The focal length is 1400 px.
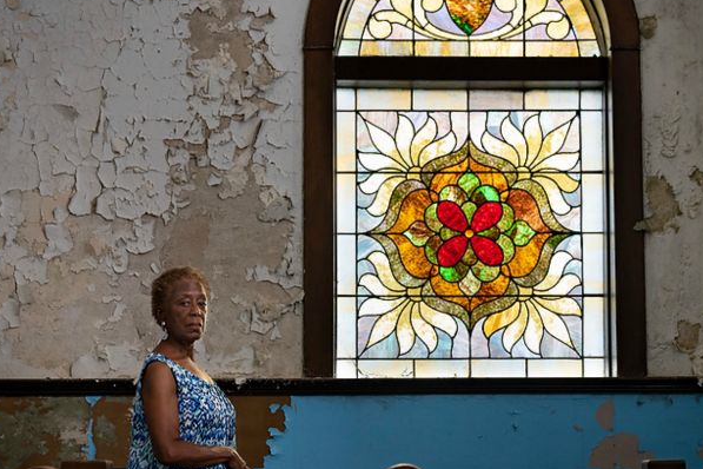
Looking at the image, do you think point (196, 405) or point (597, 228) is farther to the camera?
point (597, 228)

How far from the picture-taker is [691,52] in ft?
21.8

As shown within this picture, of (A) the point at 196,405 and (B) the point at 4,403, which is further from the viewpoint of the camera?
(B) the point at 4,403

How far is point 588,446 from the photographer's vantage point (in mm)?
6242

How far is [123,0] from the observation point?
21.8 feet

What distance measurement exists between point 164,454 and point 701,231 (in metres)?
3.19

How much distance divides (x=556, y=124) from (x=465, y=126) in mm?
449

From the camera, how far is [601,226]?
6.73m

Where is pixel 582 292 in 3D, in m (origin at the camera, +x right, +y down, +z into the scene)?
(1.11, 0.28, 6.66)

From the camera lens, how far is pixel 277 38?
662cm

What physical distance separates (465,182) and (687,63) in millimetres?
1196

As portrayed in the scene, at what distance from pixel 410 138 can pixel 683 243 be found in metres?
1.40

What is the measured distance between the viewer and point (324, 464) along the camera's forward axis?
6209 millimetres

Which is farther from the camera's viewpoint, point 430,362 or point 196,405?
point 430,362

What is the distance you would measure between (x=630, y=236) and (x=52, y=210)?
2.67 metres

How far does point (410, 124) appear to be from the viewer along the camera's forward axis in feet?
22.4

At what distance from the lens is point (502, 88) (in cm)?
686

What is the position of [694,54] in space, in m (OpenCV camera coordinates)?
(1.64, -0.86, 6.65)

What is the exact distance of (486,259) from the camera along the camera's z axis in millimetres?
6700

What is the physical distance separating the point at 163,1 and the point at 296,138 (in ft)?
2.98

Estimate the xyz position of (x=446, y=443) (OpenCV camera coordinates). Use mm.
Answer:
(429, 941, 6267)
